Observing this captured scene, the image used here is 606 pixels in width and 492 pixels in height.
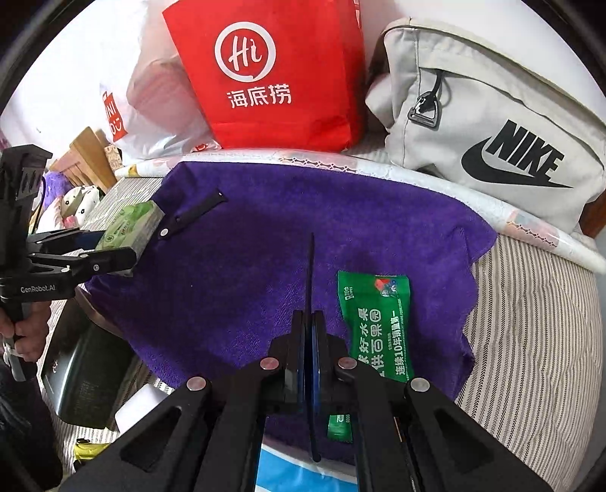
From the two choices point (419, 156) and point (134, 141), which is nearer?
point (419, 156)

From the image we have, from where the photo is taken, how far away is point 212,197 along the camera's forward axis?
25.9cm

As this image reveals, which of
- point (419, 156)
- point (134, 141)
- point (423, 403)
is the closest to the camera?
point (423, 403)

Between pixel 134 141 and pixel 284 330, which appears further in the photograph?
pixel 134 141

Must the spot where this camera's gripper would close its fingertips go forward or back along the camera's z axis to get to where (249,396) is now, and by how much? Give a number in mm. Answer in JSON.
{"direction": "back", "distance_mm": 69}

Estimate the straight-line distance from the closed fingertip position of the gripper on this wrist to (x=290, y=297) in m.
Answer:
0.05

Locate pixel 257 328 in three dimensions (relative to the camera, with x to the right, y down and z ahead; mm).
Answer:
(-37, 53, 166)

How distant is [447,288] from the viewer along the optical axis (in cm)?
13.9

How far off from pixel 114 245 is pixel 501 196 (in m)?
0.36

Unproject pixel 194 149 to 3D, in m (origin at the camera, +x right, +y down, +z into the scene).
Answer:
(-0.190, -0.182, 0.331)

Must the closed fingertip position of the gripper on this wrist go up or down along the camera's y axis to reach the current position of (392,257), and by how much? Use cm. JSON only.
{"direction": "up", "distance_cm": 3.7}

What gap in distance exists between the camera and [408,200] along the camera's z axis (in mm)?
187

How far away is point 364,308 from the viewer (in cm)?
15.7

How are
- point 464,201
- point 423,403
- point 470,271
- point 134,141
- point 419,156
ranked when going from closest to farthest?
point 423,403
point 470,271
point 464,201
point 419,156
point 134,141

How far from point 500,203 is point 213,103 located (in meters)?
0.38

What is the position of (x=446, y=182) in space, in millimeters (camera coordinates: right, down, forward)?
(133, -72, 189)

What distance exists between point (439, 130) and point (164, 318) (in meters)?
0.31

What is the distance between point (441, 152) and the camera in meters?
0.18

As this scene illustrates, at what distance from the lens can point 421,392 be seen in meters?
0.06

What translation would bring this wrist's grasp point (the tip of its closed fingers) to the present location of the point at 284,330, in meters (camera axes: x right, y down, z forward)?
(-0.018, 0.016, 0.033)

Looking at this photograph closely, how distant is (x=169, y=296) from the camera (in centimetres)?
19.2

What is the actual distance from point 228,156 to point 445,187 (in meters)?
0.24

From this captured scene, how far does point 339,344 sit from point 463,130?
0.21 metres

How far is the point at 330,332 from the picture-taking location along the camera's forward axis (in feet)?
0.51

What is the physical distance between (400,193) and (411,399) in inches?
6.83

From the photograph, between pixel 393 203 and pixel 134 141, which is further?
pixel 134 141

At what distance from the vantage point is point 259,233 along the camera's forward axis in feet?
0.72
